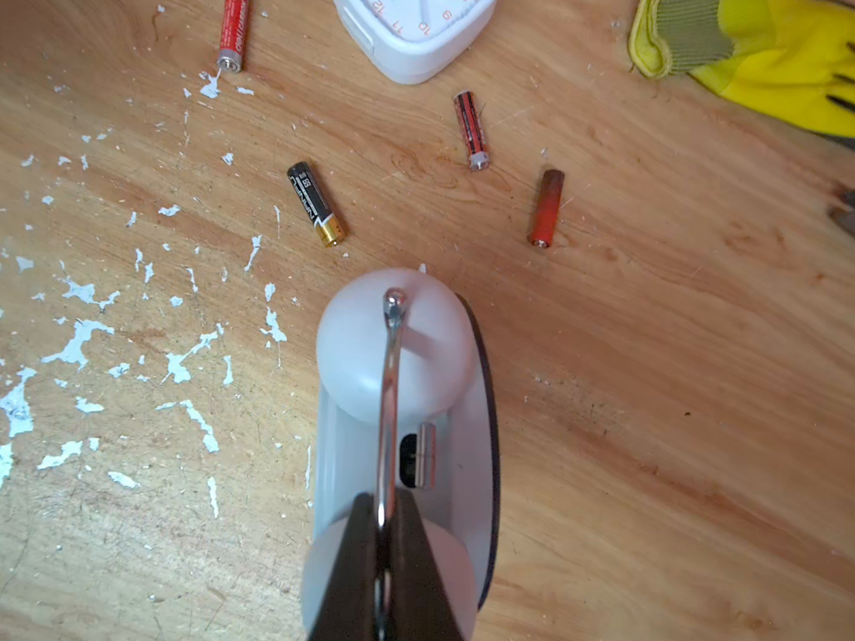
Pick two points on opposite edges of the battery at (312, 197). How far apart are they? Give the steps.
True span ≈ 5.0 cm
Endpoints: (294, 164), (337, 243)
Apparent span = √((337 - 294)² + (243 - 164)²) = 90 px
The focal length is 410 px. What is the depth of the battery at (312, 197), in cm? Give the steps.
Depth = focal length · true span / apparent span = 410 · 5.0 / 90 = 22.8 cm
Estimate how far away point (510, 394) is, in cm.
25.5
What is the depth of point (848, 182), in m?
0.324
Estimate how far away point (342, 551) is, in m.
0.076
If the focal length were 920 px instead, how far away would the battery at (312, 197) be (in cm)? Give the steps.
Depth = focal length · true span / apparent span = 920 · 5.0 / 90 = 51.1 cm
